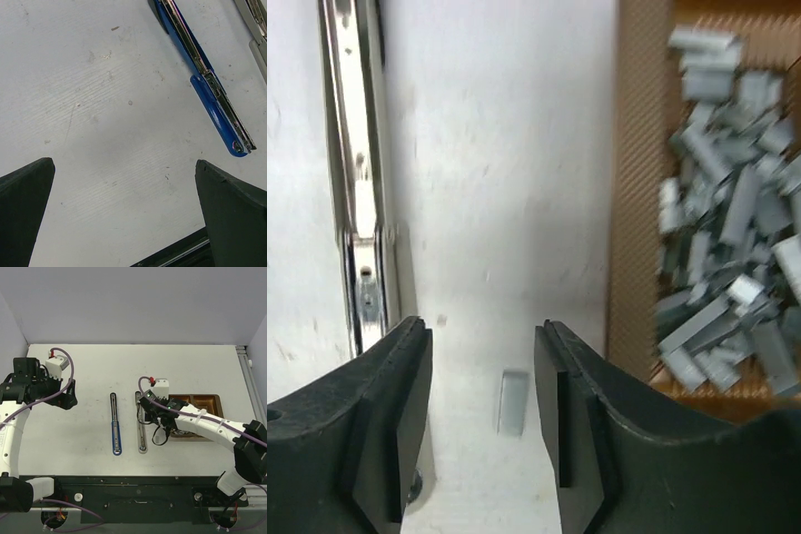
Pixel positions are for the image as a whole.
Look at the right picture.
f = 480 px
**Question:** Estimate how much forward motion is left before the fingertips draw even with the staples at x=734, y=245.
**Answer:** 7.0 cm along the approach axis.

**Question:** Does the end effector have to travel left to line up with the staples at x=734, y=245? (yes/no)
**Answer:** No

